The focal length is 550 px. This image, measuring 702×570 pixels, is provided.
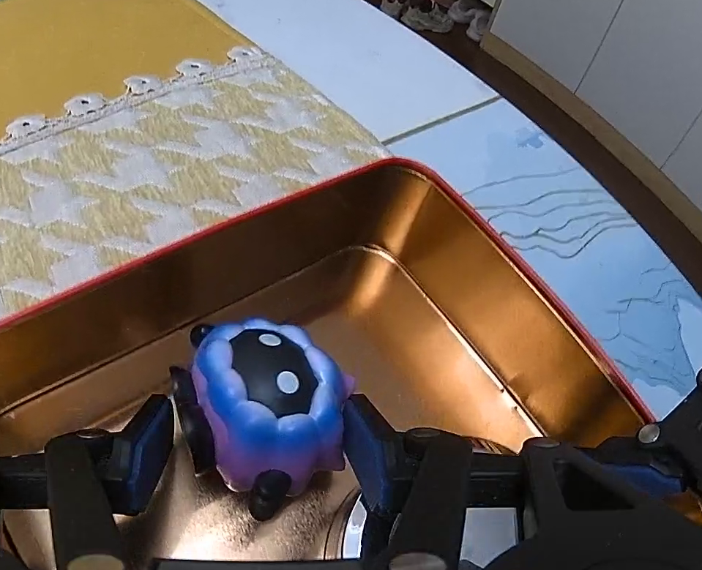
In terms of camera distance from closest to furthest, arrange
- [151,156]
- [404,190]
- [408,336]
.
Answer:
[404,190]
[408,336]
[151,156]

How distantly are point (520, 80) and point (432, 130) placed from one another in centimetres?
179.2

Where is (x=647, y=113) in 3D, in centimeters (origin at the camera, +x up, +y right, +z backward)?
(55.5, 101.9, -158.8)

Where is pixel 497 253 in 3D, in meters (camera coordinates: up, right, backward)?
(0.011, 0.051, -0.187)

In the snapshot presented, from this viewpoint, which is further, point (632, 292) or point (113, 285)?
point (632, 292)

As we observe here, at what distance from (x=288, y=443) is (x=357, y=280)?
10.8cm

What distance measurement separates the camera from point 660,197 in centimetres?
169.0

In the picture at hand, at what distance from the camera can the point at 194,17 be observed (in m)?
0.333

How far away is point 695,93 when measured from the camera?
4.665ft

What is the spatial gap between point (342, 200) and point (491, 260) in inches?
2.26

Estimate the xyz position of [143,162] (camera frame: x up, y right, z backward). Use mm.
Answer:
(60, -99, -248)

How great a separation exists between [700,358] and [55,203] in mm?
358

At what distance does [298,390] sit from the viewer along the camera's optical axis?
0.459 ft

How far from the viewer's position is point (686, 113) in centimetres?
147.7

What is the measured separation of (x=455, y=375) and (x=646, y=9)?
174.9 cm

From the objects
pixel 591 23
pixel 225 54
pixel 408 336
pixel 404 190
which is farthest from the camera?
pixel 591 23

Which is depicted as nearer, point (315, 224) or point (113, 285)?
point (113, 285)

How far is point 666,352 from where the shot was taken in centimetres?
27.0

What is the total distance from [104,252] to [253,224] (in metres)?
0.088

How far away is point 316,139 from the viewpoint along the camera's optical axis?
0.285 metres

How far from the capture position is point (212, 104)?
11.19 inches

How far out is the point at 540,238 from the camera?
0.291 metres

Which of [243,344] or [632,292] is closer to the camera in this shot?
[243,344]
